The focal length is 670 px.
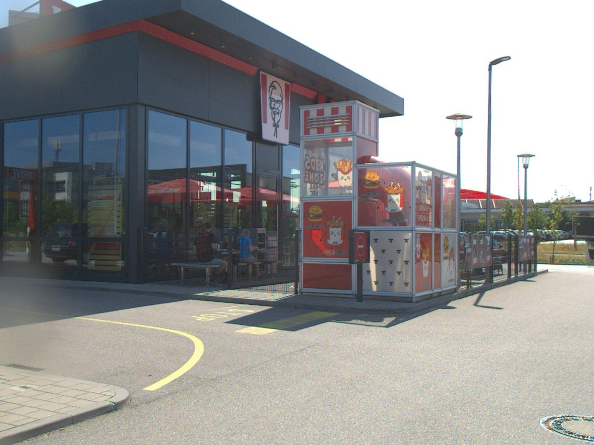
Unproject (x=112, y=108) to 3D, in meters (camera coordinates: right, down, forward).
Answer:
(-4.53, -2.66, 16.23)

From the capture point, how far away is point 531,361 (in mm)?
7964

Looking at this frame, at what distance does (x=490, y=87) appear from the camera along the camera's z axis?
18.8 metres

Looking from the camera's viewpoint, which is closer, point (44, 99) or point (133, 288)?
point (133, 288)

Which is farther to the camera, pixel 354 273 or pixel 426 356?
pixel 354 273

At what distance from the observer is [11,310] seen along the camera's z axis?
11344mm

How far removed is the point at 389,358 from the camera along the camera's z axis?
7.85 metres

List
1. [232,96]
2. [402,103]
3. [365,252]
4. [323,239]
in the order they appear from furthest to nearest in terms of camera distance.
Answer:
[402,103] > [232,96] > [323,239] > [365,252]

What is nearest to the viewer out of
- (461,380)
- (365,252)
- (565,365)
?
(461,380)

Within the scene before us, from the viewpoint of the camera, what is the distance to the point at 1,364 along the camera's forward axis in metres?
7.11

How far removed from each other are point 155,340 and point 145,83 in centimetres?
866

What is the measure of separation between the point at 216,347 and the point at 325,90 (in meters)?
16.5

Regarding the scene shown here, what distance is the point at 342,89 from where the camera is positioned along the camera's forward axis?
2357cm

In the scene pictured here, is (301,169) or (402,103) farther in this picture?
(402,103)

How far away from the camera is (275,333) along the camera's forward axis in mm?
9454

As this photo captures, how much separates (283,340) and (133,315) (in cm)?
326

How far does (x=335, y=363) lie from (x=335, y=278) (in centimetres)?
610

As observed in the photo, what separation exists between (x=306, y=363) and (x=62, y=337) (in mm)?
3486

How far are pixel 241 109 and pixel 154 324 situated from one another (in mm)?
10612

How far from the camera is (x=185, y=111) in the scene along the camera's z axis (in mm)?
17199

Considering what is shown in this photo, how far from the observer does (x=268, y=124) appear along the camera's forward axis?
68.0 feet

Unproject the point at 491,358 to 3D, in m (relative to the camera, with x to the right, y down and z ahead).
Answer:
(2.26, 1.52, 7.93)

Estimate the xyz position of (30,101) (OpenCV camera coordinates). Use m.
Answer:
(-7.03, -3.04, 17.39)
